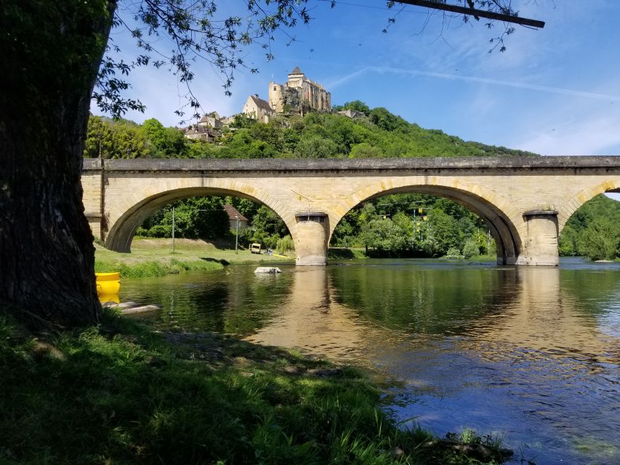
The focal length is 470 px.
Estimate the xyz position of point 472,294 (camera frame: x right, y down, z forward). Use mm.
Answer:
(4025, 1543, 11609)

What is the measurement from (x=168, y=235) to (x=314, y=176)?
23685 mm

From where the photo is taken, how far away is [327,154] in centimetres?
5841

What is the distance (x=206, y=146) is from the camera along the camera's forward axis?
228 ft

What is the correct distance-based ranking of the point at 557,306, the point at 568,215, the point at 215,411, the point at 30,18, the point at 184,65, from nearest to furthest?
the point at 215,411
the point at 30,18
the point at 184,65
the point at 557,306
the point at 568,215

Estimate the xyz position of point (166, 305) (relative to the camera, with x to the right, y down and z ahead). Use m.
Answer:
(-2.83, 1.44, 9.23)

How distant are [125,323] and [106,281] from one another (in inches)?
258

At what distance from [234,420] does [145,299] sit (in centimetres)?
833

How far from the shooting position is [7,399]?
7.48 ft

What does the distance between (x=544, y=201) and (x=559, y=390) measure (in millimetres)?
20838

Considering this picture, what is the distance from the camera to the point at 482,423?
3174 millimetres

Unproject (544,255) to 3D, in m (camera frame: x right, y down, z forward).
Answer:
(11.14, 1.09, 22.25)

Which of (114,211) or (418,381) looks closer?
(418,381)

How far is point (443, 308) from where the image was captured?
9.11 m

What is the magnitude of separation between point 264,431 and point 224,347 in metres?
2.44

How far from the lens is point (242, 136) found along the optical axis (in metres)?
72.5

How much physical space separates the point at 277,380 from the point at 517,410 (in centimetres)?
179

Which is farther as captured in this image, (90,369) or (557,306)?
(557,306)

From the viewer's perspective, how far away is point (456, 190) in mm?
23547

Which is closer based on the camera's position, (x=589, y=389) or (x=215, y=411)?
(x=215, y=411)

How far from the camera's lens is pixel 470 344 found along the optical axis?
5.80 meters

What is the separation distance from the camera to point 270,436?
2396 mm

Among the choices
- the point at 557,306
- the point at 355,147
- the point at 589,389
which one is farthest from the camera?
the point at 355,147
